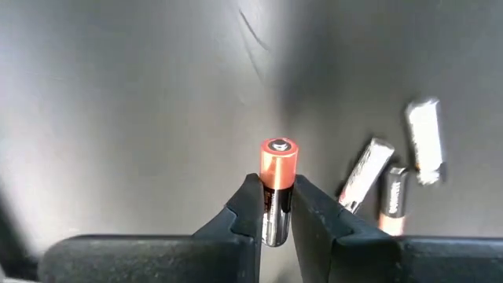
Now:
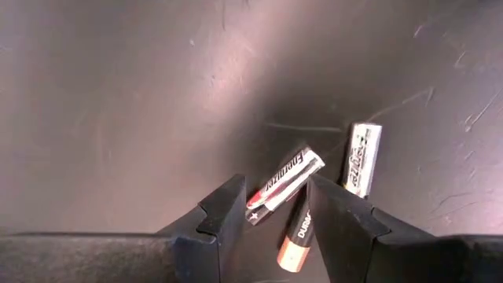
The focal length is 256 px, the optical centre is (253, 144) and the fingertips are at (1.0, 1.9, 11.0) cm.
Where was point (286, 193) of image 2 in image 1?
[368, 182]
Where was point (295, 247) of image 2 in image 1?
[390, 219]
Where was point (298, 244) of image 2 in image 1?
[391, 216]
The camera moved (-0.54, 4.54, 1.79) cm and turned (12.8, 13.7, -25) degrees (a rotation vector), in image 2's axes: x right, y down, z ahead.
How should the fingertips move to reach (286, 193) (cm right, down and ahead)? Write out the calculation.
Match in image 1: (368, 182)
Lens distortion: small
Without the rotation = (368, 182) rotated by (-12.8, -13.7, 25) degrees = (269, 271)
Parallax in y = 271 - 193 = 78 px
Pixels from centre = 271 - 144 = 127 px
Depth = (focal length * move down - pixels from centre * move ahead) / parallax = (256 * 4.54 - 127 * 1.79) / 78 = (1162.24 - 227.33) / 78 = 934.91 / 78 = 12.0 cm
Right of the camera = (x - centre x) * depth / focal length = (286 - 253) * 12.0 / 256 = 1.5 cm
Down from the camera = (y - centre y) * depth / focal length = (193 - 144) * 12.0 / 256 = 2.3 cm
From the fingertips = (right, down, depth) - fingertips = (1.5, 2.3, 12.0) - (1.0, 1.9, 11.0) = (0.5, 0.4, 1.0) cm
Between the fingers? maybe
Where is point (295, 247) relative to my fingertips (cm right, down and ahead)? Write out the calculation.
Match in image 1: (390, 219)
Lens distortion: small
Without the rotation = (390, 219) rotated by (-12.8, -13.7, 25) degrees = (275, 318)
Parallax in y = 318 - 247 = 71 px
Pixels from centre = 318 - 144 = 174 px
Depth = (focal length * move down - pixels from centre * move ahead) / parallax = (256 * 4.54 - 174 * 1.79) / 71 = (1162.24 - 311.46) / 71 = 850.78 / 71 = 12.0 cm
Right of the camera = (x - centre x) * depth / focal length = (295 - 253) * 12.0 / 256 = 2.0 cm
Down from the camera = (y - centre y) * depth / focal length = (247 - 144) * 12.0 / 256 = 4.8 cm
From the fingertips = (right, down, depth) - fingertips = (2.0, 4.8, 12.0) - (1.0, 1.9, 11.0) = (1.0, 2.9, 1.0) cm
Between the fingers? no
